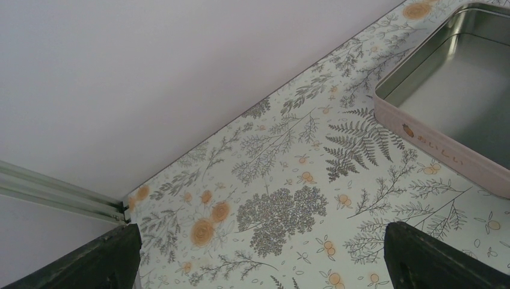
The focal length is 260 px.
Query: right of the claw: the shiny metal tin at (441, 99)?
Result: yes
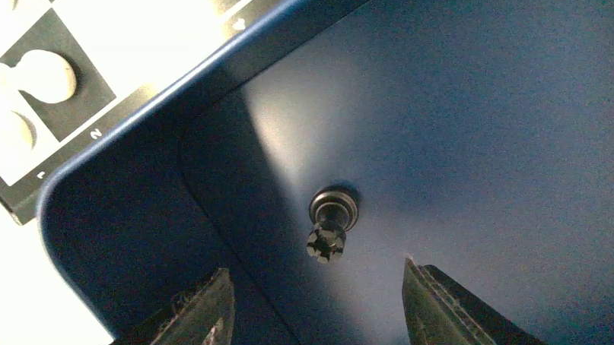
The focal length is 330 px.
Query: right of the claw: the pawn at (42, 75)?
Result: no
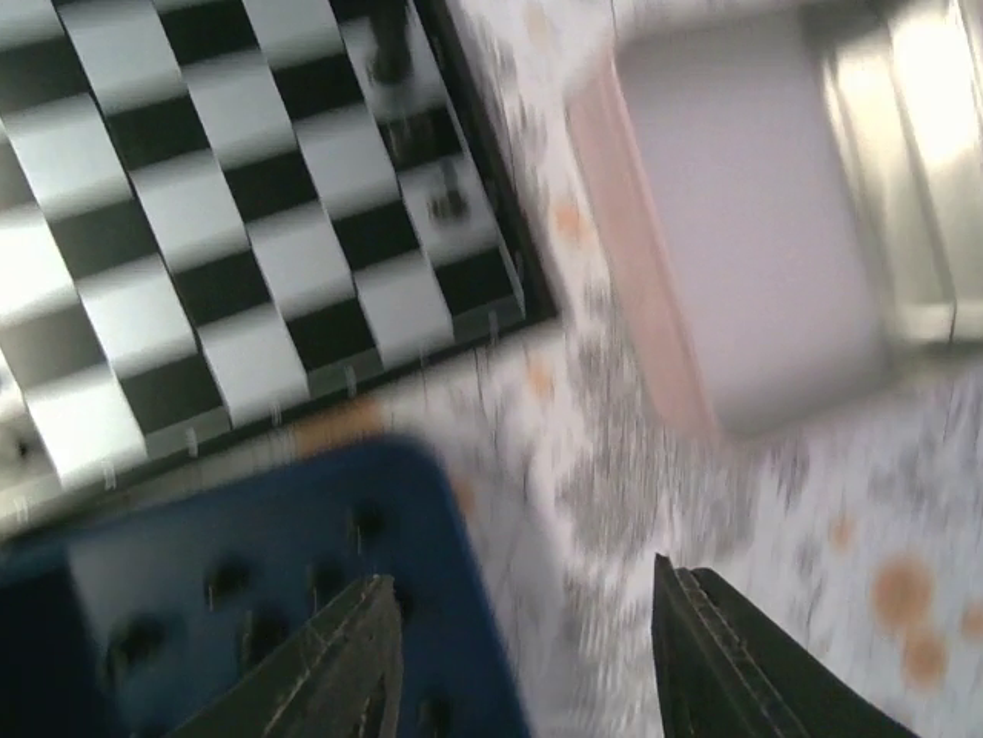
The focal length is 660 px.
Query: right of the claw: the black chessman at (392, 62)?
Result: no
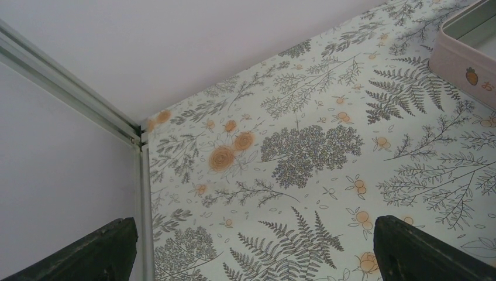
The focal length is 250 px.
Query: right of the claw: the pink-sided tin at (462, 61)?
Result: yes
